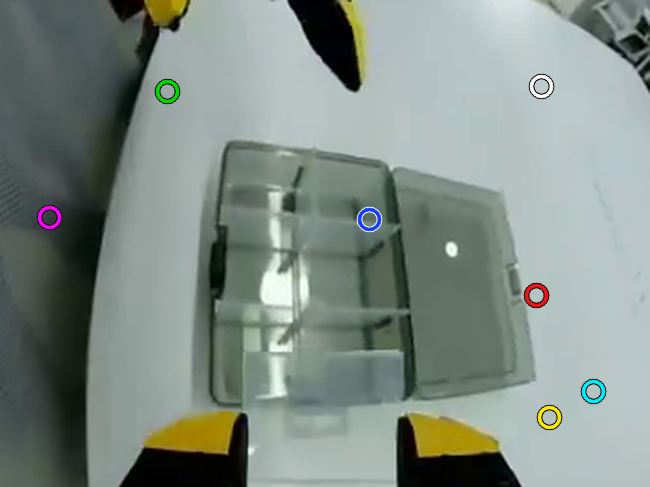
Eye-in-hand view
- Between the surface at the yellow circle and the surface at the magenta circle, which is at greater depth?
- The surface at the yellow circle.
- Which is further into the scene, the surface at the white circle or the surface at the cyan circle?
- The surface at the white circle.
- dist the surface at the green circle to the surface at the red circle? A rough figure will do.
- About 386 millimeters.
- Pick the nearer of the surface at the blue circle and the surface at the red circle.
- The surface at the blue circle.
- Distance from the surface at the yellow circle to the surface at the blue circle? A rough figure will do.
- About 244 millimeters.
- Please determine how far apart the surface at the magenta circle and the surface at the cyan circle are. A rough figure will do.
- About 504 millimeters.
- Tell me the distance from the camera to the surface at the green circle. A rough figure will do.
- About 303 millimeters.
